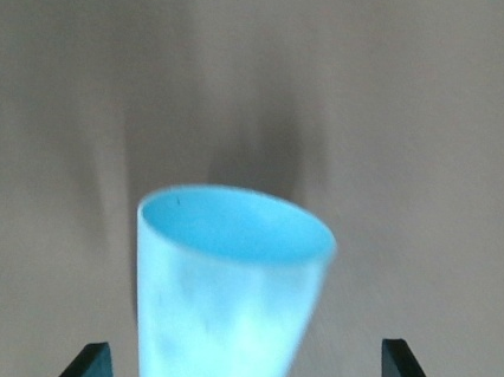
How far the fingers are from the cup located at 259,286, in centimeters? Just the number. 2.4
